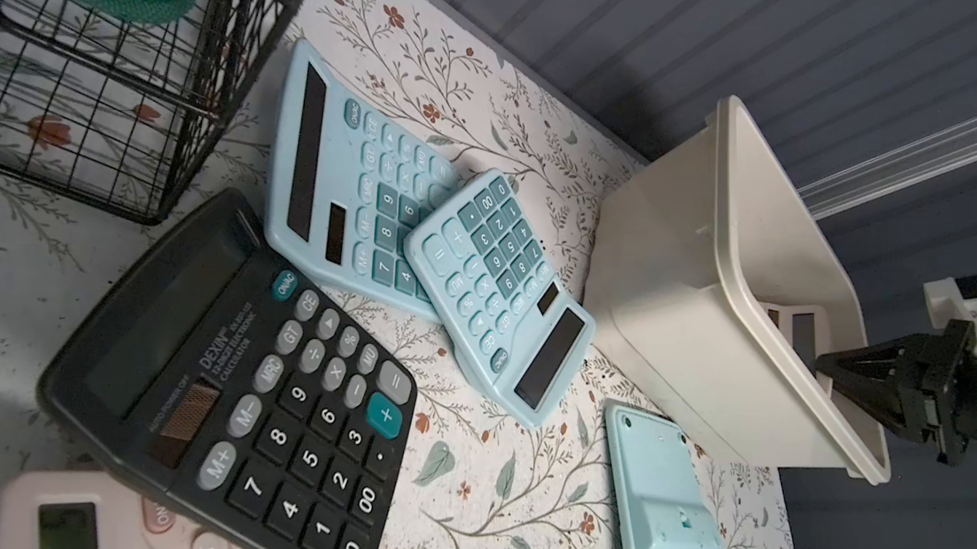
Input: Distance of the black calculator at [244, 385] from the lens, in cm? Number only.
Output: 20.6
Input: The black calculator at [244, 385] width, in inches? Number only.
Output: 5.8
